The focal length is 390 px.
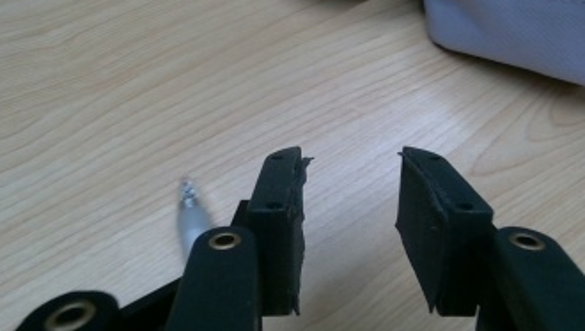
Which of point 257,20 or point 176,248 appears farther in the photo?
point 257,20

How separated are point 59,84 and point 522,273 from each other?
210 mm

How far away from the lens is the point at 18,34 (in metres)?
0.218

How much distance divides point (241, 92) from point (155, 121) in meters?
0.041

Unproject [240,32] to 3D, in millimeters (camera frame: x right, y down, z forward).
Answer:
(-27, -71, 204)

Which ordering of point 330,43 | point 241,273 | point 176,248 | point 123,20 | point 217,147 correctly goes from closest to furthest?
point 241,273 < point 176,248 < point 217,147 < point 330,43 < point 123,20

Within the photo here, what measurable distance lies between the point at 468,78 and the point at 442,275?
13.0 centimetres

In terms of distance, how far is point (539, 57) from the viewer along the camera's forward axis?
15.5 centimetres

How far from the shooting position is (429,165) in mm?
88

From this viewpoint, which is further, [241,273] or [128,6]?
[128,6]

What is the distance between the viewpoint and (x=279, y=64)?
18.9cm

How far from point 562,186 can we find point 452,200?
99 mm

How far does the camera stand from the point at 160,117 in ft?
0.582

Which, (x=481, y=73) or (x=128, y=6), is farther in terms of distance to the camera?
(x=128, y=6)

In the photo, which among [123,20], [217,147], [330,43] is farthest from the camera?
[123,20]

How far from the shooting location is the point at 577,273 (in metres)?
0.059

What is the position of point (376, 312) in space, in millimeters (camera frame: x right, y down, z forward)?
(28, 48, 125)

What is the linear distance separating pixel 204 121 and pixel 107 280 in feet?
0.244

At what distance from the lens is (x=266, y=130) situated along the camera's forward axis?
168 mm

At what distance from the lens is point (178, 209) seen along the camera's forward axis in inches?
5.76

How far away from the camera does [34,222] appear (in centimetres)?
15.4

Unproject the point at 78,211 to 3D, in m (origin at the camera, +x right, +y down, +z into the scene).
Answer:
(-0.083, 0.018, 0.155)

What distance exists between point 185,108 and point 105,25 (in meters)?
0.084
